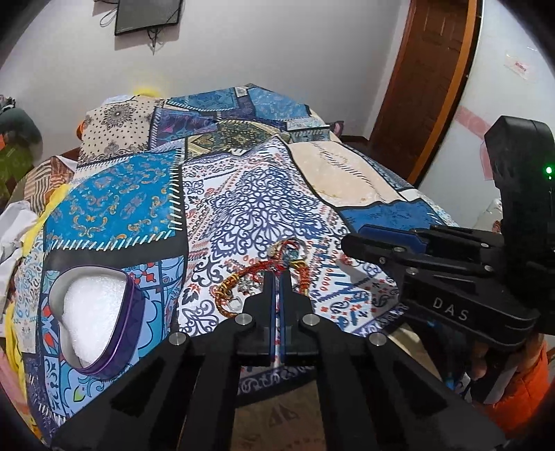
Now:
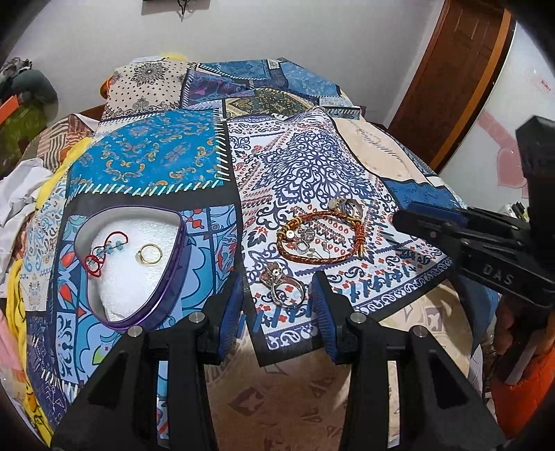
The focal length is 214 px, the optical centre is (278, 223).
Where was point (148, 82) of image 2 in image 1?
[117, 125]
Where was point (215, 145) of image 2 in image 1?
[168, 193]
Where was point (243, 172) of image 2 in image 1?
[194, 220]
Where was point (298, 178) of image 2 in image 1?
[235, 227]
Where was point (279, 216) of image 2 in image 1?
[212, 271]
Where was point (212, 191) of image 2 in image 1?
[165, 242]
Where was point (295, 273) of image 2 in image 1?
hidden
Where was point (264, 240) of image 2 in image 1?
[196, 298]
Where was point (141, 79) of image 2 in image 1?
[110, 122]
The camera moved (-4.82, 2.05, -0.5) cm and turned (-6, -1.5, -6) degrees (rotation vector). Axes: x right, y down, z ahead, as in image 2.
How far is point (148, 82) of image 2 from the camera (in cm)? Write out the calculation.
In image 1: (117, 125)
Lens distortion: too large to triangulate
Depth ≈ 37.9 cm
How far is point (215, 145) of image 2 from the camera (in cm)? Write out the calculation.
In image 1: (168, 193)
Lens distortion: too large to triangulate
Depth ≈ 25.0 cm
